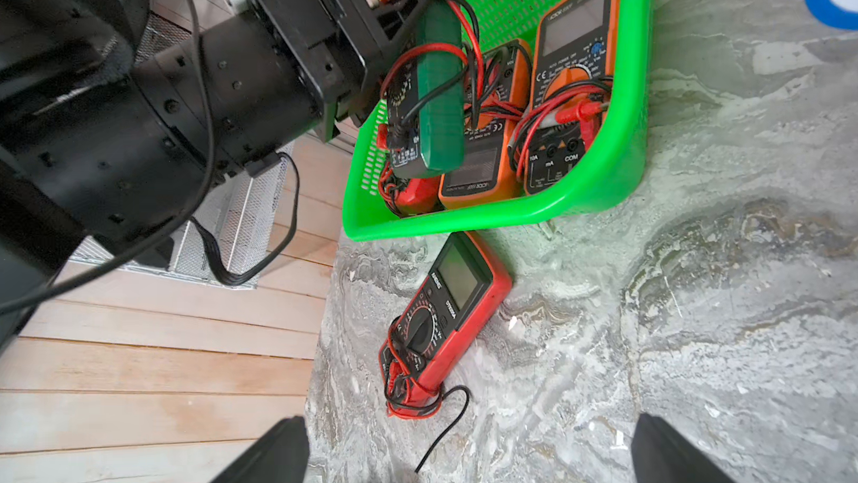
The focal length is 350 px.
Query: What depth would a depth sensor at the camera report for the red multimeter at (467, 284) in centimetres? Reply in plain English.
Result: The distance from the camera to the red multimeter at (467, 284) is 34.1 centimetres.
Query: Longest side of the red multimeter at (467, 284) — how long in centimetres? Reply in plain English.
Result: Measured end to end, the red multimeter at (467, 284) is approximately 19.2 centimetres.
